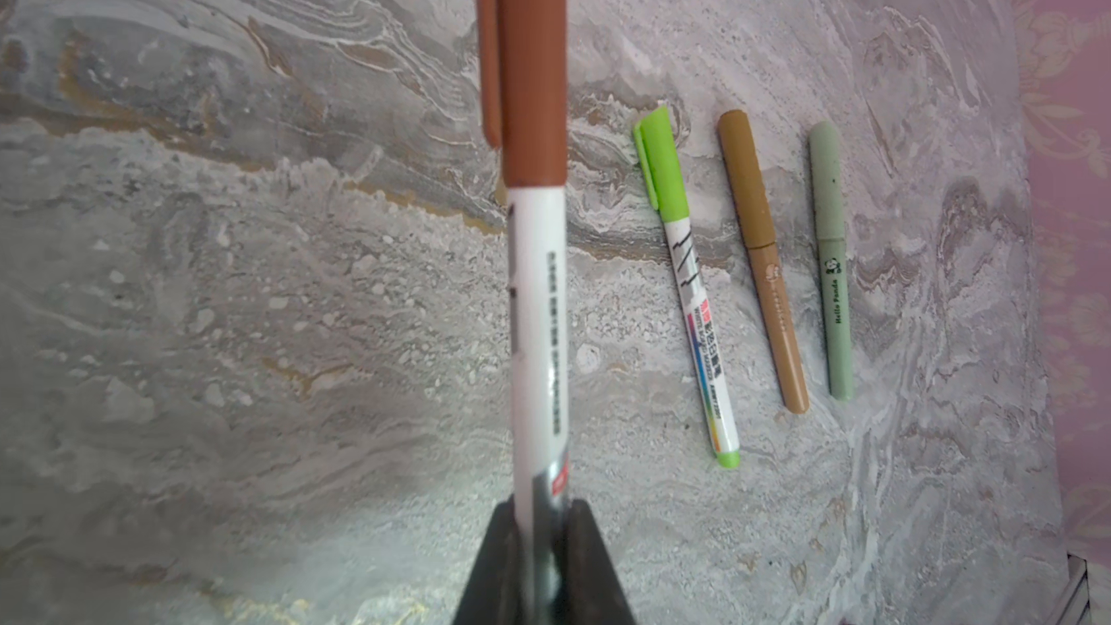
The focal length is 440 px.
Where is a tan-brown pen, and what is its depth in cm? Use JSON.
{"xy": [732, 126], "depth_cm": 19.6}
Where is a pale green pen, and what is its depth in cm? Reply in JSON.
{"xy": [824, 138], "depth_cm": 23.5}
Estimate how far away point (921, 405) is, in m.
0.298
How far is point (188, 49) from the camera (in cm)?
10.7
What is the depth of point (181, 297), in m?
0.103
